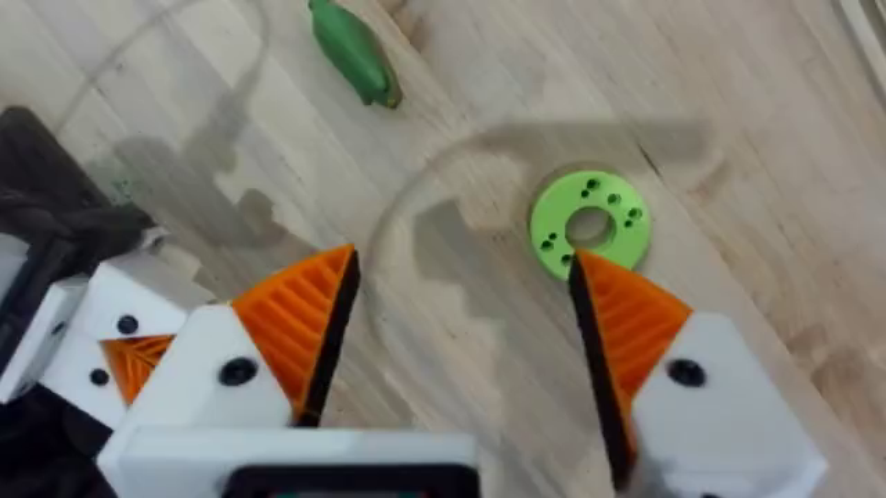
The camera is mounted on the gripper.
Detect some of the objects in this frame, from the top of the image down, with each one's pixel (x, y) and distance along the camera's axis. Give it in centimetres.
- green toy pepper: [349, 43]; 35.9 cm
- green plastic ring: [627, 241]; 37.9 cm

